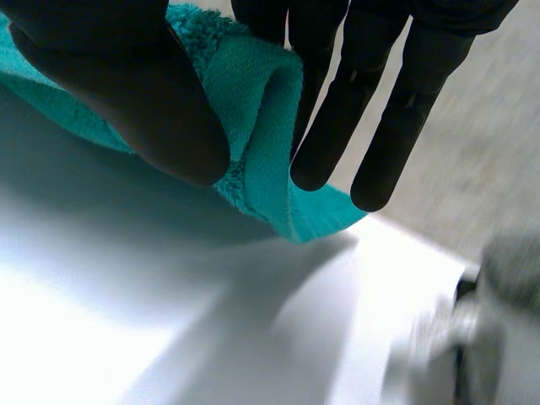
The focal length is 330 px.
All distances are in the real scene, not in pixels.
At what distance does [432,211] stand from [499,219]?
0.326ft

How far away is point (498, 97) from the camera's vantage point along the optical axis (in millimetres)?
491

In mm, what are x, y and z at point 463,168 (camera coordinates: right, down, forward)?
(318, -51, 535)

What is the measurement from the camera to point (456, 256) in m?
0.566

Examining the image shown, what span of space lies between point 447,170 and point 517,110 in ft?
0.411

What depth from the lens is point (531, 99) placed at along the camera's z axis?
18.72 inches

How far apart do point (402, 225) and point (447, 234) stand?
73 mm

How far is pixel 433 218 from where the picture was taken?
1.869ft

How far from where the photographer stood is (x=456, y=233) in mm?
560

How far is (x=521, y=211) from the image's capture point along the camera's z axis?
0.516 metres

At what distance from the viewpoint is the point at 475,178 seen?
0.531 metres

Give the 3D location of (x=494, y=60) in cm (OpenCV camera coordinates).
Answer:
(33.2, -20.3, 48.0)

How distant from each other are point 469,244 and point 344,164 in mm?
250

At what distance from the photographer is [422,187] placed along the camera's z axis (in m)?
0.567

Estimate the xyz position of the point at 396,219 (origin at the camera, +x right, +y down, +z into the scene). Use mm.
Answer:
(233, 36, 598)

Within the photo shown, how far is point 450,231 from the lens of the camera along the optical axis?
562 millimetres

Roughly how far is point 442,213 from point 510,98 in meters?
0.199
